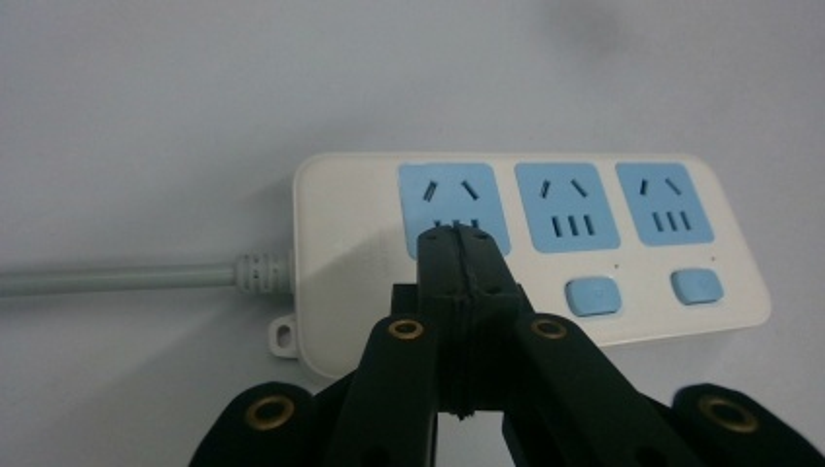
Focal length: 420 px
Q: Estimate the blue button's real width, not how big it looks in the image. Give it in centimetres. Leave out the unit.
A: 1.2
Q: Could you estimate how far the power strip is from the camera (centimetres)? Leave out the unit.
A: 14.2
Q: How far away does the blue button sit from the point where this was shot (centimetres)? Leave out the unit.
A: 13.5
